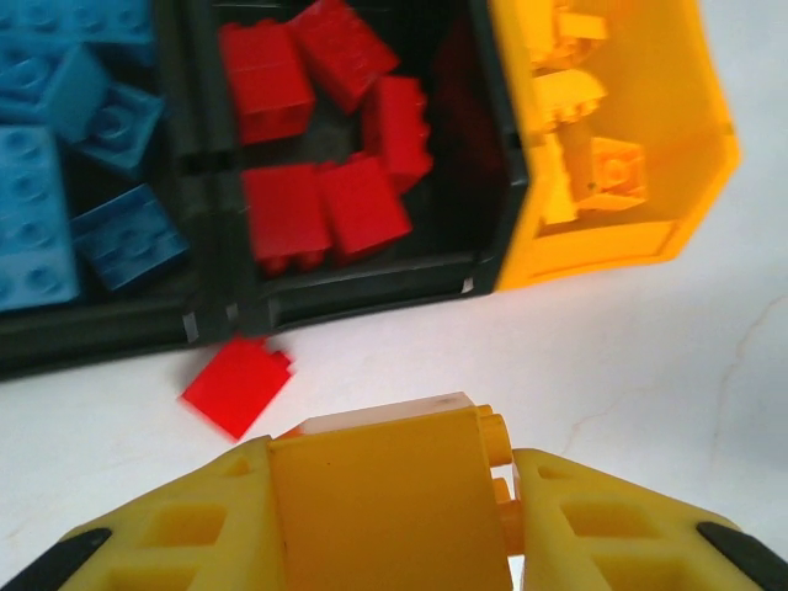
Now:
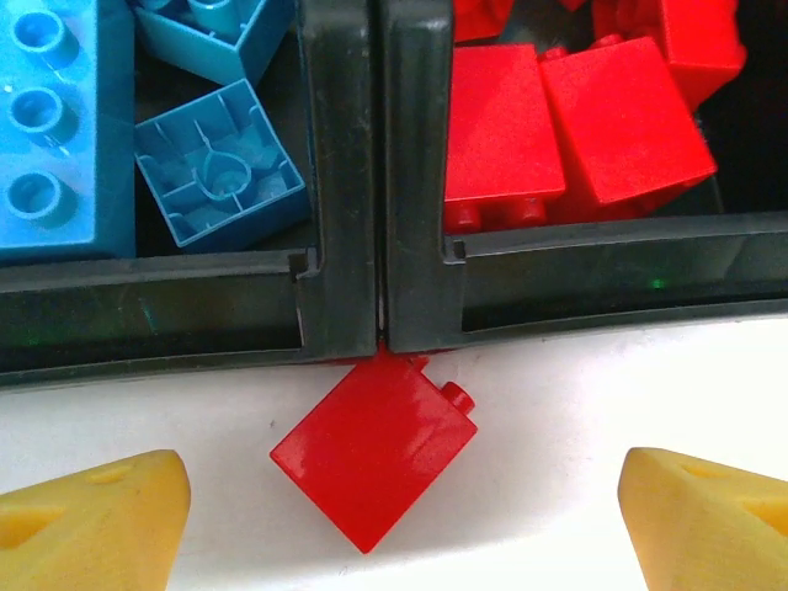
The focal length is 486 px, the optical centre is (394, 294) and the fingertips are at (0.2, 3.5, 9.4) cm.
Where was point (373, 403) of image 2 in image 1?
[234, 366]
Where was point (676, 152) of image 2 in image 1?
[389, 222]
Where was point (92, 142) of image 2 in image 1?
[62, 244]
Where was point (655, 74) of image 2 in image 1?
[379, 179]
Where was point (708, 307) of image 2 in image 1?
[408, 301]
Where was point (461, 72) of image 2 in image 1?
[270, 182]
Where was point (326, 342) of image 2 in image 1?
[203, 339]
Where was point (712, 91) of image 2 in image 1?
[414, 183]
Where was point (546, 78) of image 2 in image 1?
[318, 184]
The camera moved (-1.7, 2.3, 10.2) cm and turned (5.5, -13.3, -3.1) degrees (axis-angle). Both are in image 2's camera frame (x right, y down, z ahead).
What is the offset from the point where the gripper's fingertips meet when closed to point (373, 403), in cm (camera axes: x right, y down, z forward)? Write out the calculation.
Same point in image 1: (234, 366)
Lens distortion: small, but there's too little parallax to triangulate reliably
Depth by eye ~ 11.3 cm
Right of the camera = (x - centre x) * depth / focal length = (373 - 394) * 11.3 / 486 = -0.5 cm
Down from the camera = (y - centre y) * depth / focal length = (403 - 294) * 11.3 / 486 = 2.5 cm
Offset = (right, down, depth) - fingertips = (-0.5, 2.5, 11.3) - (0.2, 3.5, 9.4) = (-0.7, -1.0, 1.9) cm
Between the fingers? no
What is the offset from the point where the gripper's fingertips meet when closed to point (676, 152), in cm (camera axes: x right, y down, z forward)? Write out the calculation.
Same point in image 1: (389, 222)
Lens distortion: small
With the camera's turn undone = (389, 222) rotated by (-5.5, 13.3, 3.1) degrees = (506, 271)
Parallax in x = 506 - 676 = -170 px
Pixels from centre = 506 - 394 = 112 px
Depth = (focal length * move right - pixels from centre * move ahead) / parallax = (486 * (-1.7) - 112 * 10.2) / (-170) = (-826.2 - 1142.4) / (-170) = -1968.6 / (-170) = 11.6 cm
Right of the camera = (x - centre x) * depth / focal length = (676 - 394) * 11.6 / 486 = 6.7 cm
Down from the camera = (y - centre y) * depth / focal length = (152 - 294) * 11.6 / 486 = -3.4 cm
Offset = (right, down, depth) - fingertips = (6.7, -3.4, 11.6) - (0.2, 3.5, 9.4) = (6.5, -6.9, 2.2) cm
Between the fingers? no
